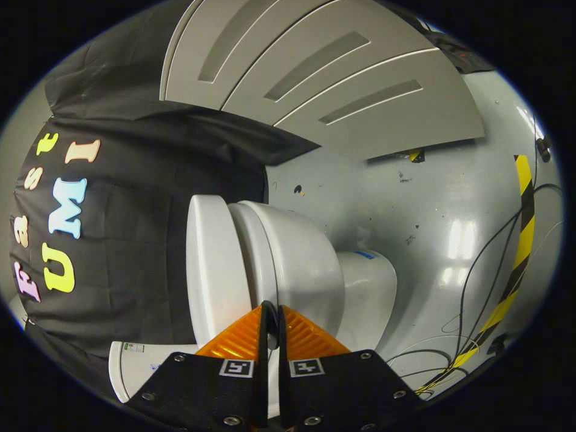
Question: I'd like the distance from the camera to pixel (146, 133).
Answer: That's 75.7 cm.

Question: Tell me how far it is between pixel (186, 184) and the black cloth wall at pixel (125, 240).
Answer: My estimate is 43.5 cm.

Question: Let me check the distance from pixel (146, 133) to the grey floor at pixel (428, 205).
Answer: Estimated: 117.9 cm.

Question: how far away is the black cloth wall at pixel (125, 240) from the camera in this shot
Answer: Approximately 69.3 cm.

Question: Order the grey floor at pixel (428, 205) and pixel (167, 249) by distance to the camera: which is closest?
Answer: The grey floor at pixel (428, 205) is closer.

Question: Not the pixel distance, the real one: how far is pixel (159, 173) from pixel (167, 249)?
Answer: About 42.2 cm.

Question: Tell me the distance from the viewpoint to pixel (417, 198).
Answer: It's 28.9 cm away.

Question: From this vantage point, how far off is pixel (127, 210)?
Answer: It's about 71.7 cm away.

